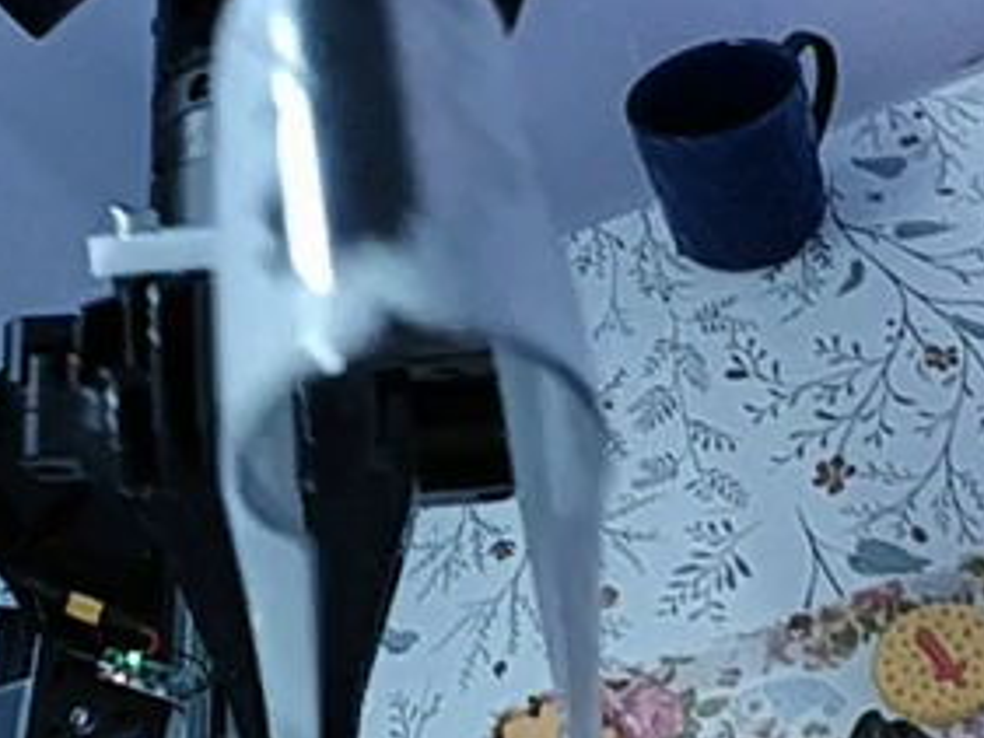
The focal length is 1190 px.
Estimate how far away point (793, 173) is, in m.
0.539
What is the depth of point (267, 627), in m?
0.190
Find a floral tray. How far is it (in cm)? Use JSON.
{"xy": [733, 736], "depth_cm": 36.9}
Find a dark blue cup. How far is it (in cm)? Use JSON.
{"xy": [761, 127], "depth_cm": 51.8}
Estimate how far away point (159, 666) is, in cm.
49.4
